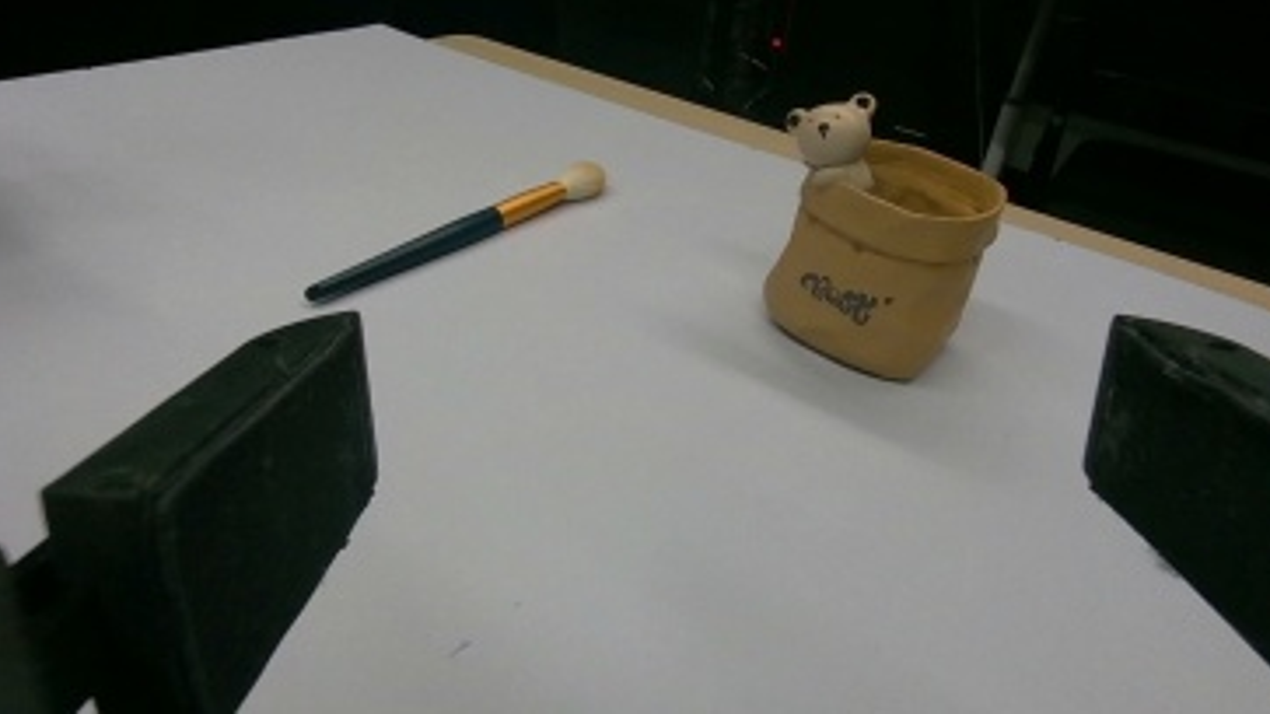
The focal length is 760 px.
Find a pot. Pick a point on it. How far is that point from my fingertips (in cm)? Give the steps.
Where the fingertips would meet: at (723, 337), depth ≈ 11.2 cm
Pot: at (883, 278), depth ≈ 29.0 cm
Ahead = object depth − fingertip depth = 29.0 − 11.2 = 17.8 cm
Right of the fingertips ≈ 7.5 cm
Down from the fingertips ≈ -1.2 cm
Distance = √(ahead² + right² + down²) = √(17.8² + 7.5² + (-1.2)²) = 19.4 cm
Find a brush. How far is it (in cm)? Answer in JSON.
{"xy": [449, 232], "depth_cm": 36.5}
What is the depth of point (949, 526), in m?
0.249
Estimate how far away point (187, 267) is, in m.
0.339
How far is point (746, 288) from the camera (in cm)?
36.6
